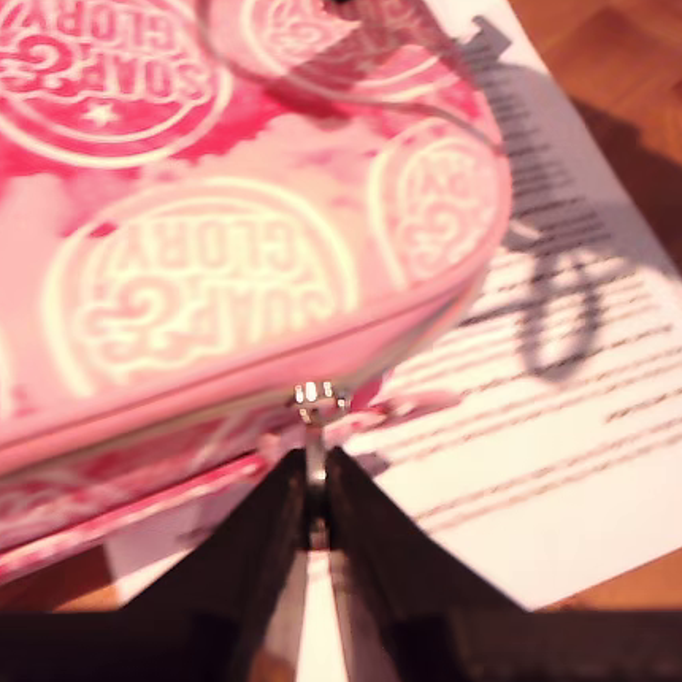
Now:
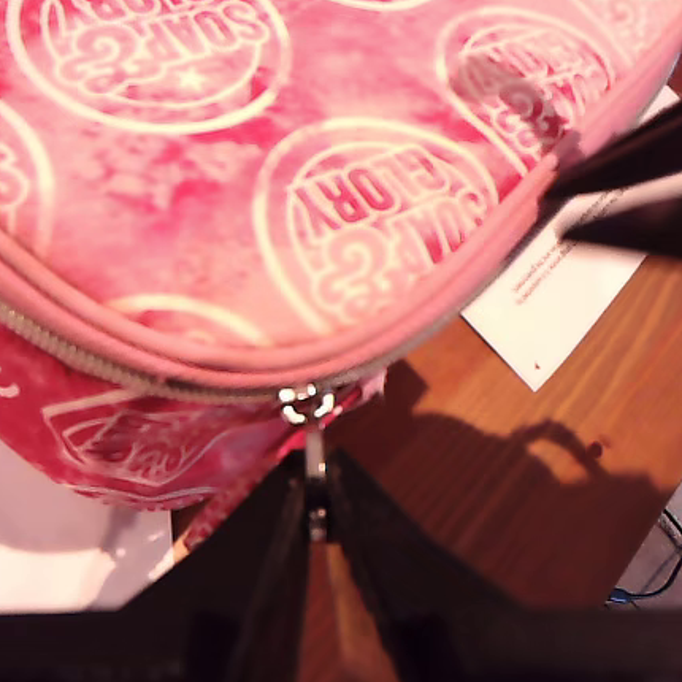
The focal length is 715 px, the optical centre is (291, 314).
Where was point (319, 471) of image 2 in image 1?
on the gripper
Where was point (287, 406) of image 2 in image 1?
moved
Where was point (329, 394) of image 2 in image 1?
moved
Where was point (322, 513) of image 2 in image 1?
on the gripper
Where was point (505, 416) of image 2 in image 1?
hidden
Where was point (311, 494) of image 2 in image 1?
on the gripper
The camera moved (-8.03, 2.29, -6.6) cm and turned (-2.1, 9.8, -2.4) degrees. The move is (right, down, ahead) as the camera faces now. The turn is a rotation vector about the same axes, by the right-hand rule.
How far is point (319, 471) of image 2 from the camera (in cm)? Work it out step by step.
In image 1: it moves with the camera, so can't triangulate
Estimated depth ≈ 12.2 cm
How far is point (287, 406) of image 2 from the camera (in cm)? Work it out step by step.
In image 1: it moved, so can't triangulate
Estimated depth ≈ 13.3 cm
